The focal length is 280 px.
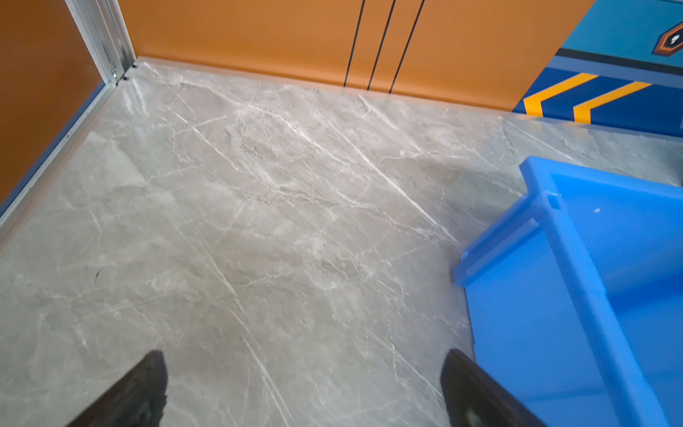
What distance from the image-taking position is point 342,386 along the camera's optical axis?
20.7 cm

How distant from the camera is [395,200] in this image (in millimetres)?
312

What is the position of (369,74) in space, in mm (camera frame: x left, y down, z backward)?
(-39, -198, -437)

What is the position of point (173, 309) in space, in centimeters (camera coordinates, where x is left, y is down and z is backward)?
(12.9, 6.9, -20.5)

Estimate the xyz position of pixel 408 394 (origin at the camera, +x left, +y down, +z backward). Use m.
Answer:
(-0.046, 0.121, -0.215)

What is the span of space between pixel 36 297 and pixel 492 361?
0.33 metres

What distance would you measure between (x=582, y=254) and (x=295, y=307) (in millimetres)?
181

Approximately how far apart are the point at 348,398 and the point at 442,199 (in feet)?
0.69

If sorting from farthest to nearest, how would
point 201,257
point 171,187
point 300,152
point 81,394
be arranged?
1. point 300,152
2. point 171,187
3. point 201,257
4. point 81,394

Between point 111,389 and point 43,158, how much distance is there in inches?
15.00

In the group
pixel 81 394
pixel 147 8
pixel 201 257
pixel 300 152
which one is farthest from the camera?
pixel 147 8

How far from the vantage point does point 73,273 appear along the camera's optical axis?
0.658 feet

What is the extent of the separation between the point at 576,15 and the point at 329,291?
44.7cm

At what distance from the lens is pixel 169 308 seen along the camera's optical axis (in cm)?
20.5

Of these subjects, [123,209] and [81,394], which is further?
[123,209]

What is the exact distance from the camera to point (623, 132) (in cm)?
48.4

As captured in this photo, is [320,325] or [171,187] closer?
[320,325]

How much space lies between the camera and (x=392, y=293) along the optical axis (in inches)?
9.99

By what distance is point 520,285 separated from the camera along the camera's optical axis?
0.667 feet

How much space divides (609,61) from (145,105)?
621 mm

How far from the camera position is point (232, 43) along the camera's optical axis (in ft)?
1.27

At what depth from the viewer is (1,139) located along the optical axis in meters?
0.25

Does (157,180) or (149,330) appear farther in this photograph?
(157,180)
